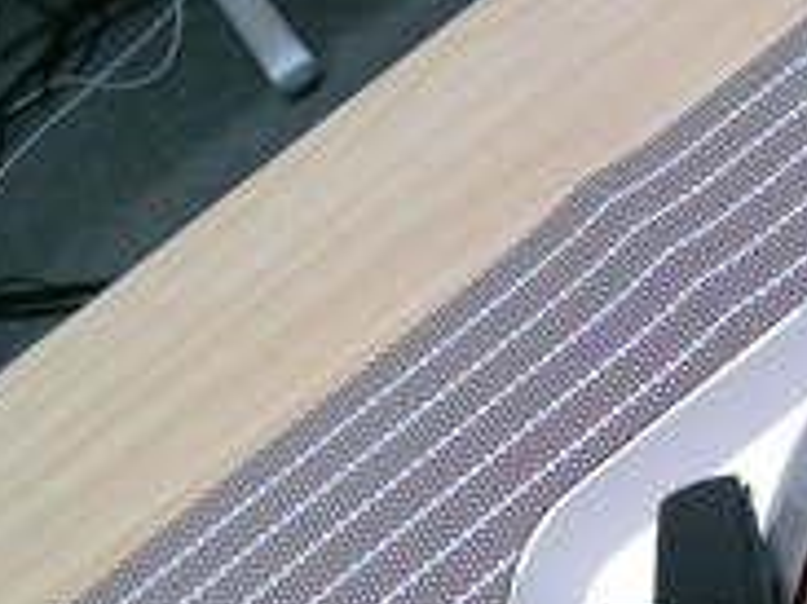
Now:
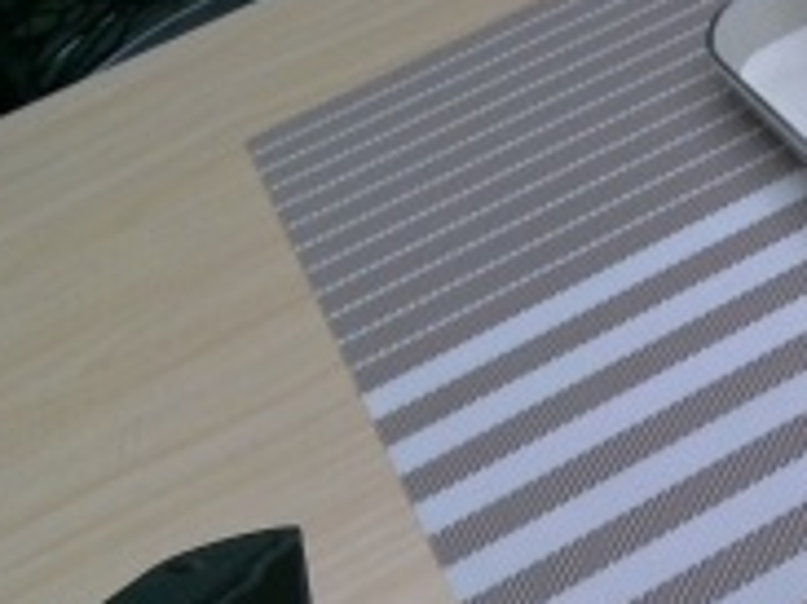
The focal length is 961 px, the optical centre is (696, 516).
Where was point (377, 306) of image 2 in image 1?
out of view
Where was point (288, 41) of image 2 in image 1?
out of view
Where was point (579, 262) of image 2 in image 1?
out of view
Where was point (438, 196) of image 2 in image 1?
out of view
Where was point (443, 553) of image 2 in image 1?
out of view
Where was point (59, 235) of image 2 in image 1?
out of view
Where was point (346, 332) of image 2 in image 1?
out of view
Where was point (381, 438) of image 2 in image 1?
out of view
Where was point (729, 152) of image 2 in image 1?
out of view
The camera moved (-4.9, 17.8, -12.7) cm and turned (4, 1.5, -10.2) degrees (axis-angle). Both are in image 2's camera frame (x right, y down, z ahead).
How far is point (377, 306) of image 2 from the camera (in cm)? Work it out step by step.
Match in image 1: out of view, so can't triangulate
Depth ≈ 29.3 cm
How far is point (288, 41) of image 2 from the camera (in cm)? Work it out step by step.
Match in image 1: out of view, so can't triangulate
Depth ≈ 38.8 cm
